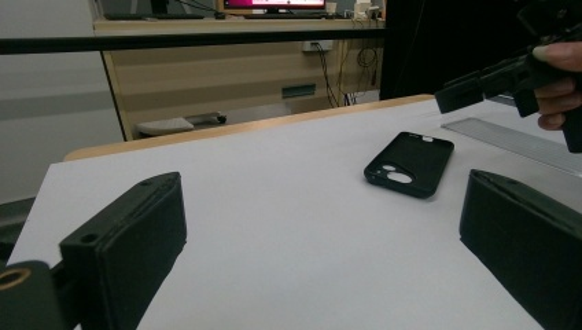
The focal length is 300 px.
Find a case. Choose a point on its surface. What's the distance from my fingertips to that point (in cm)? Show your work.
Where the fingertips would meet: pixel (317, 184), depth ≈ 11.4 cm
Case: pixel (411, 164), depth ≈ 37.6 cm
Forward = object depth - fingertip depth = 37.6 - 11.4 = 26.2 cm
Right of the fingertips ≈ 14.1 cm
Down from the fingertips ≈ -0.9 cm
Straight-line distance = √(forward² + right² + down²) = √(26.2² + 14.1² + (-0.9)²) = 29.8 cm
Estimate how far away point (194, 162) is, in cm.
38.2
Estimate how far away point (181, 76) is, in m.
1.37
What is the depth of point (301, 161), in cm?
38.6
